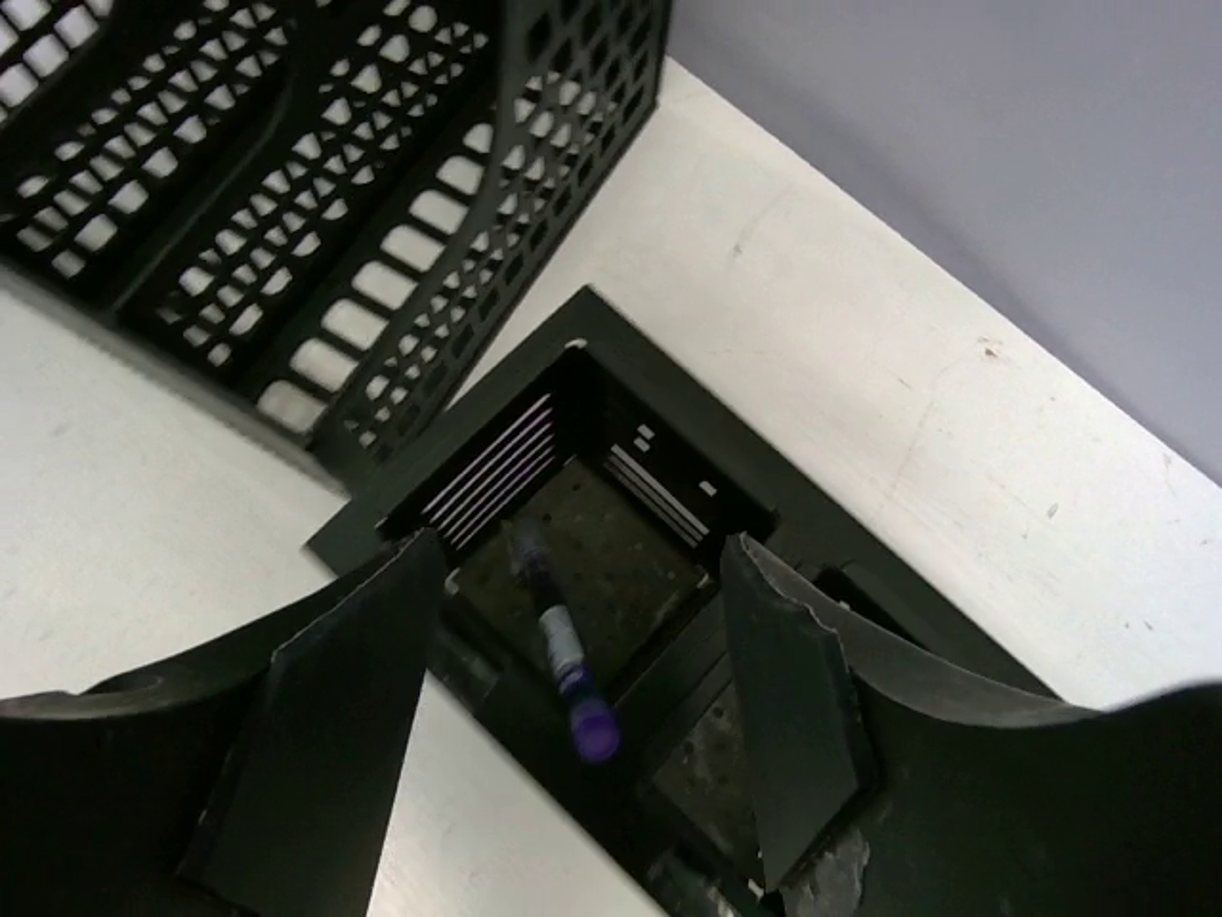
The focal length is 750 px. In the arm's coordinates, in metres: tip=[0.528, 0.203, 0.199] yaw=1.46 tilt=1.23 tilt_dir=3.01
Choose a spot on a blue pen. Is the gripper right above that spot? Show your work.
Blue pen: at (592, 717)
Spot straight below the gripper: (573, 608)
Offset right in the image ≈ 0.004 m
Offset up in the image ≈ -0.031 m
Image right, in the arm's axes = (cos(yaw), sin(yaw)) = (cos(1.46), sin(1.46)) = (0.111, 0.994)
Image up, in the arm's axes = (-sin(yaw), cos(yaw)) = (-0.994, 0.111)
Move = offset right × image right + offset up × image up = 0.004 × (0.111, 0.994) + (-0.031) × (-0.994, 0.111) = (0.031, 0.001) m
Goal = tip + move = (0.528, 0.203) + (0.031, 0.001) = (0.559, 0.204) m
Length of the move = √(0.031² + 0.001²) = 0.031 m
Lined up (within 0.02 m)? 0.031 ≥ 0.02, so no
